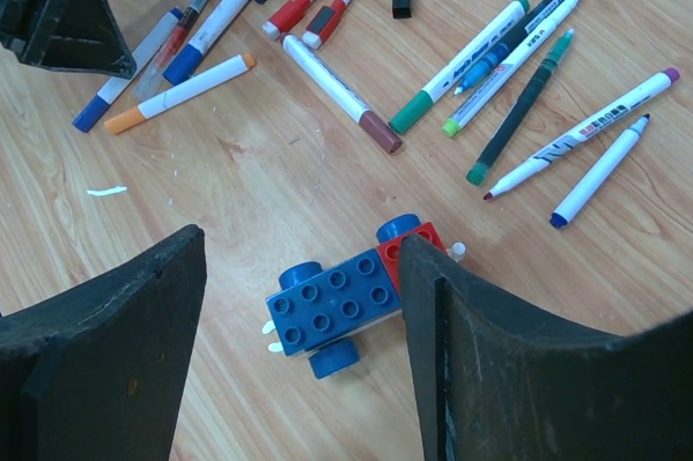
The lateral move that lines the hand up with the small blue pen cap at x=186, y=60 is 9.4 cm to the left.
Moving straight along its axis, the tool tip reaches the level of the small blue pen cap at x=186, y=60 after 22.3 cm.
